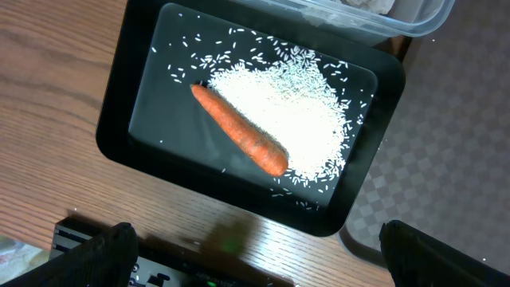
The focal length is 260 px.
The axial distance from the jaws to the black tray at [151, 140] is 203mm.
The left/right displacement of the black tray relative to the tool tip is 123mm to the left.
Relative to the jaws, the side-to-side position of the orange carrot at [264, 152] is 9mm to the right.
The along-axis distance from the fingertips to the orange carrot works out to 165mm.
